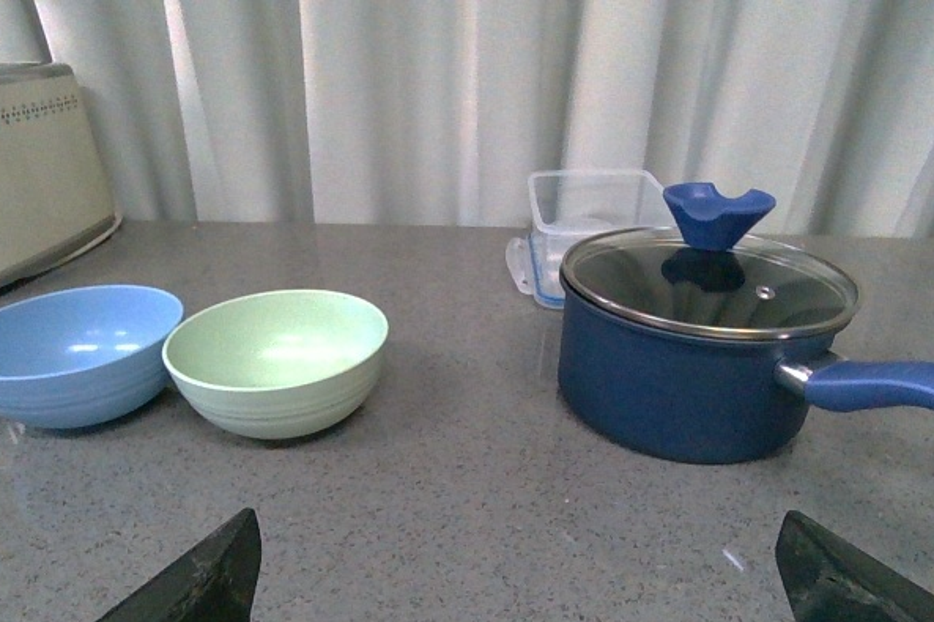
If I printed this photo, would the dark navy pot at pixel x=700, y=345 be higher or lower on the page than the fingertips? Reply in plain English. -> In the photo, the dark navy pot at pixel x=700, y=345 appears higher than the fingertips.
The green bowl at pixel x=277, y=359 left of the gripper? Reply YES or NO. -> YES
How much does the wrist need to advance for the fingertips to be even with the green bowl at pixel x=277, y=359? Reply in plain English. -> Ignoring sideways offset, the green bowl at pixel x=277, y=359 is ahead of the fingertips along the gripper's axis by 31.3 cm.
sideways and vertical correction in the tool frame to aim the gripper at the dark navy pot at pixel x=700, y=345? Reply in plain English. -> The alignment correction needed for the dark navy pot at pixel x=700, y=345 in the end effector's frame is 11.6 cm right and 7.3 cm down.
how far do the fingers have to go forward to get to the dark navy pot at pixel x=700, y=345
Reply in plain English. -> The forward distance from the fingertips along the approach axis to the dark navy pot at pixel x=700, y=345 is 21.1 cm.
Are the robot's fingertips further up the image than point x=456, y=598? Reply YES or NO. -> YES.
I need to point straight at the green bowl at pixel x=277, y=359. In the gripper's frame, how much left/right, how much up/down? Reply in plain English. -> Aligning the claw with the green bowl at pixel x=277, y=359 in the gripper frame takes 13.4 cm left and 13.5 cm down.
